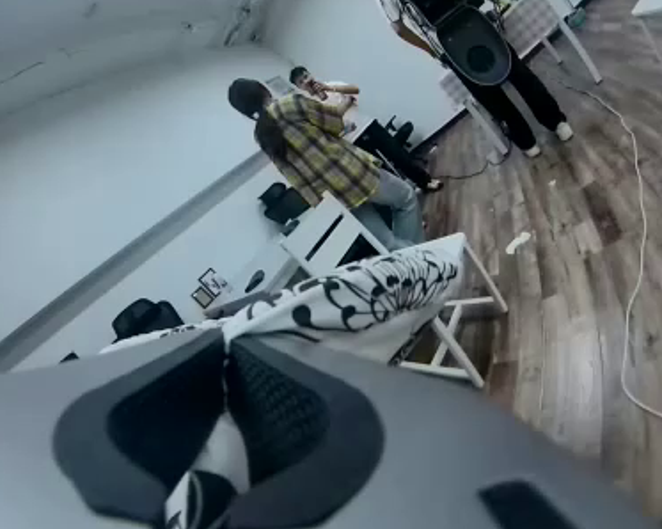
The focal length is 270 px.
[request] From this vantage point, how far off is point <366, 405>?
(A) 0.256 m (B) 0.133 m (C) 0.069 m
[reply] C
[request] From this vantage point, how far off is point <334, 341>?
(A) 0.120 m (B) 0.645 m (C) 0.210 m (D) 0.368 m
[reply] A
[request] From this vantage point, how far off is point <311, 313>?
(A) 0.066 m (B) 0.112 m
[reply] B
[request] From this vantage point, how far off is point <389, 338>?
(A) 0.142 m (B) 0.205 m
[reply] A
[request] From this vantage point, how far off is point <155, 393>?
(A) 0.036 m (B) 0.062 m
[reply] B
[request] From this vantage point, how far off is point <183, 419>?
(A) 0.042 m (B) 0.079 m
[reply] B
